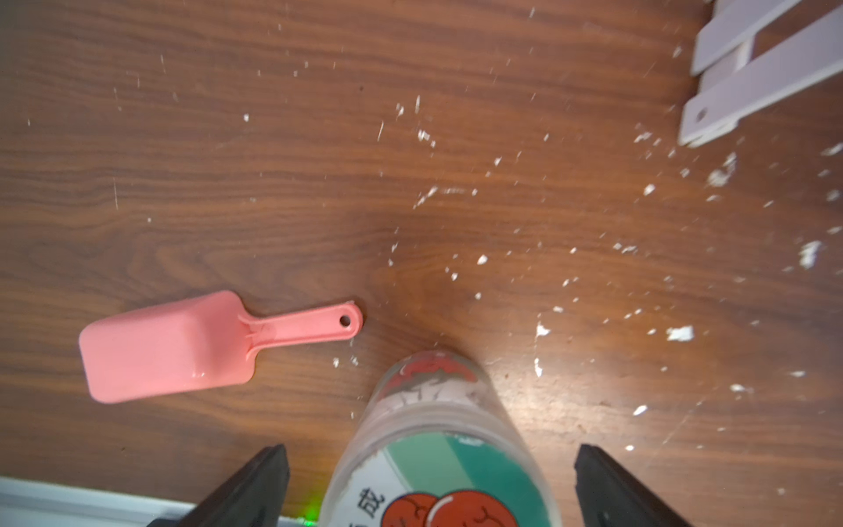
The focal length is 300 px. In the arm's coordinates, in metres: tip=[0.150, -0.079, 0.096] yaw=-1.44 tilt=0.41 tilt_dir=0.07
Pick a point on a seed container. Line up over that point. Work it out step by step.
Seed container: at (438, 456)
Spot straight below the gripper: (422, 454)
Offset right in the image ≈ 0.004 m
Offset up in the image ≈ 0.003 m
Image right, in the arm's axes = (cos(yaw), sin(yaw)) = (cos(-1.44), sin(-1.44)) = (0.130, -0.991)
Image up, in the arm's axes = (-sin(yaw), cos(yaw)) = (0.991, 0.130)
Move = offset right × image right + offset up × image up = 0.004 × (0.130, -0.991) + 0.003 × (0.991, 0.130) = (0.003, -0.004) m
Target = tip + move = (0.150, -0.079) + (0.003, -0.004) = (0.153, -0.083) m
Distance to move = √(0.003² + (-0.004)²) = 0.005 m
Lined up before moving (within 0.02 m)? 0.005 < 0.02, so yes
